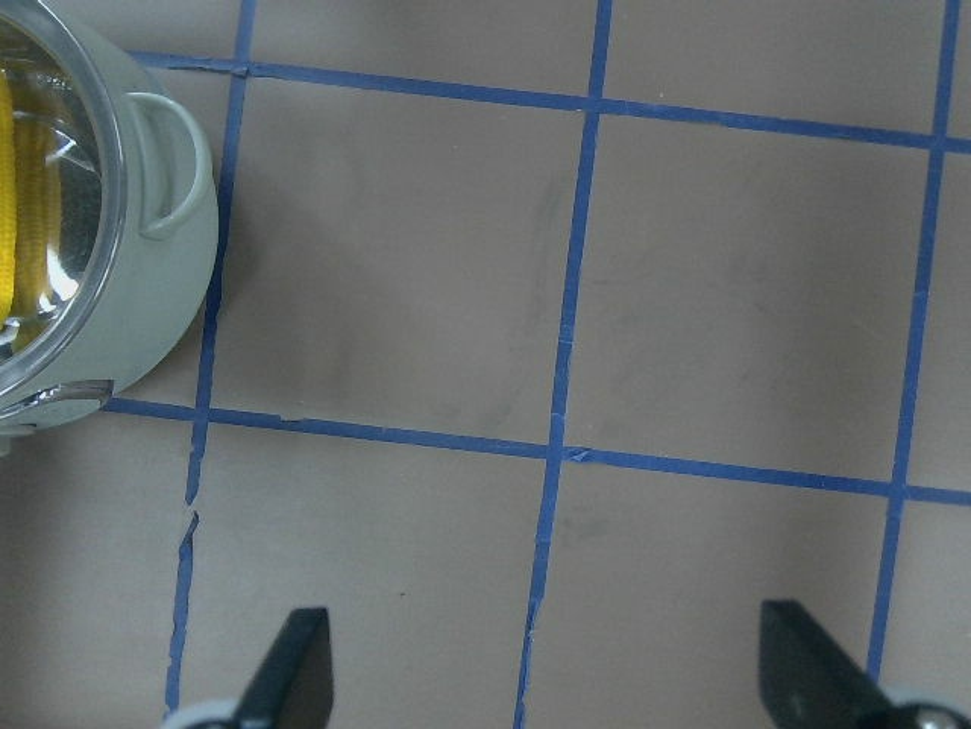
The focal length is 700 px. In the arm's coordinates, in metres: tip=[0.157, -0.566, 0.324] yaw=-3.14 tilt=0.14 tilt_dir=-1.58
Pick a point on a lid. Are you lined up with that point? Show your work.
Lid: pixel (58, 129)
Spot straight below the gripper: (510, 470)
Gap right in the image ≈ -0.280 m
Gap up in the image ≈ 0.223 m
Image right, in the arm's axes = (cos(yaw), sin(yaw)) = (cos(-3.14), sin(-3.14)) = (-1.000, -0.002)
Image up, in the arm's axes = (-sin(yaw), cos(yaw)) = (0.002, -1.000)
Move = gap right · image right + gap up · image up = -0.280 · (-1.000, -0.002) + 0.223 · (0.002, -1.000) = (0.280, -0.222) m
Goal = tip + move = (0.157, -0.566) + (0.280, -0.222) = (0.437, -0.788) m
Distance to move = √(0.280² + (-0.222)²) = 0.357 m
Lined up (within 0.02 m)? 0.357 ≥ 0.02, so no
